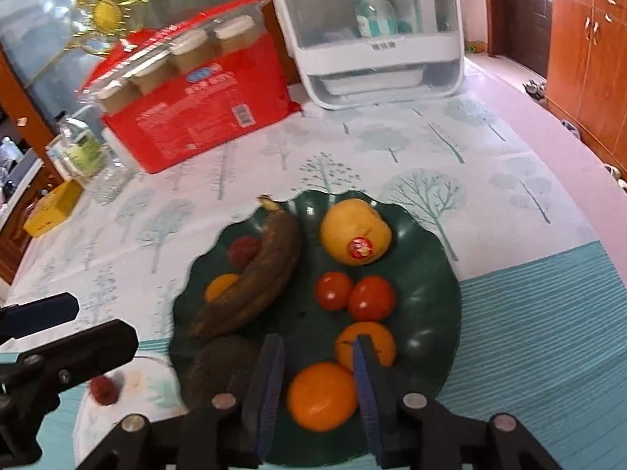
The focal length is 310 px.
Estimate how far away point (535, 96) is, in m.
1.50
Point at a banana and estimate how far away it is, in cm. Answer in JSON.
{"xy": [265, 278], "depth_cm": 23.4}
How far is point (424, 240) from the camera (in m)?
0.24
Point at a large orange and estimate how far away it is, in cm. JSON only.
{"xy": [322, 400], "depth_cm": 17.3}
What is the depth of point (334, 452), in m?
0.17
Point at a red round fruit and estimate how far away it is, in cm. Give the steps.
Pixel: (372, 299)
Edges: (348, 299), (396, 297)
Span in the image = √((396 − 348)² + (299 − 297)²) = 48 px
Real span ≈ 3.5 cm
Distance from the camera = focal length × real span ÷ span in the image = 310 × 3.5 ÷ 48 = 22.6 cm
